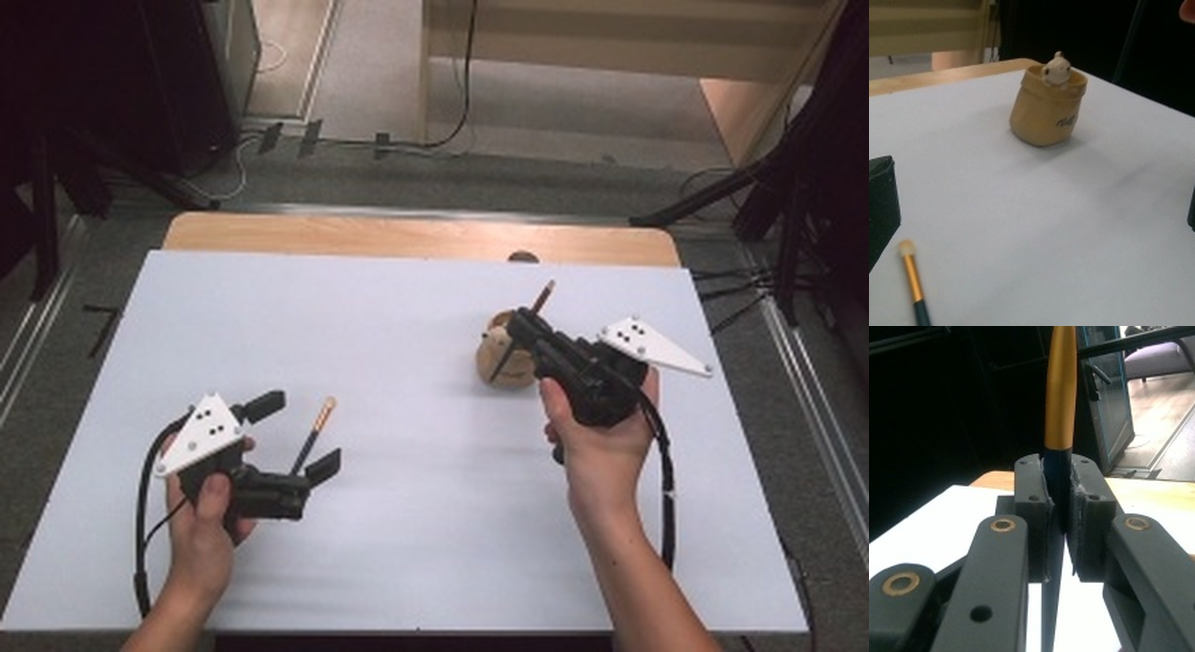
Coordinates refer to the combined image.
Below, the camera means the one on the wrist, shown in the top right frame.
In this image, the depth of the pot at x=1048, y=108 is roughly 32 cm.
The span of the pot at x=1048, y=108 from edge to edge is 7 cm.
